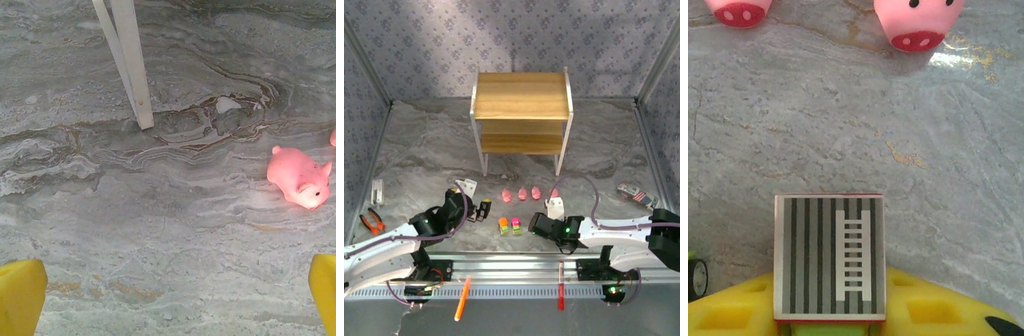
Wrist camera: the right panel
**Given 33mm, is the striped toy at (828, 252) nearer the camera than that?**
no

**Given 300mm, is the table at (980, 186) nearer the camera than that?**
yes

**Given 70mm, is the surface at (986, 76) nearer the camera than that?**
no

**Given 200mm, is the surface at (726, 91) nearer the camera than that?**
yes

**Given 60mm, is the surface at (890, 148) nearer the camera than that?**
no

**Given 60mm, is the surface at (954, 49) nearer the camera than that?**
no

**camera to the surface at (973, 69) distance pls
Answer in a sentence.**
That's 119mm.

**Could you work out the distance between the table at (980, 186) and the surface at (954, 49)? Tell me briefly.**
Just about 52mm.

